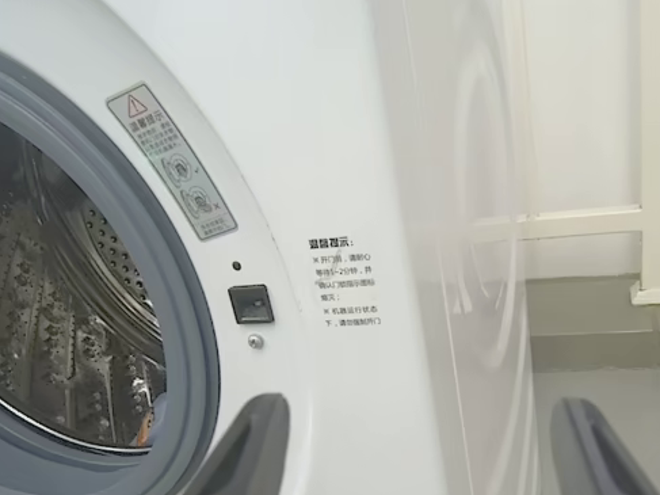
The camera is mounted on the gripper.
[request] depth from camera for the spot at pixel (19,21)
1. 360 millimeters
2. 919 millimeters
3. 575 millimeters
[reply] 1
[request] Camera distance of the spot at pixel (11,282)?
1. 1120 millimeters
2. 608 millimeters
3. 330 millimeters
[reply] 2
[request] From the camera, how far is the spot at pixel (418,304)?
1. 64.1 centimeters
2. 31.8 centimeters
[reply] 2
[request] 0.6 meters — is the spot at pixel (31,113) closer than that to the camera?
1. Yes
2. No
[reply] 1
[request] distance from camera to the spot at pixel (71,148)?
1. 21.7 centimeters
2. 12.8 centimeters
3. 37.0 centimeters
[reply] 3
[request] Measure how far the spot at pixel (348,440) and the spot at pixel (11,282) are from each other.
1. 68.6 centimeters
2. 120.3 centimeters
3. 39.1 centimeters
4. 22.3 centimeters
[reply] 3
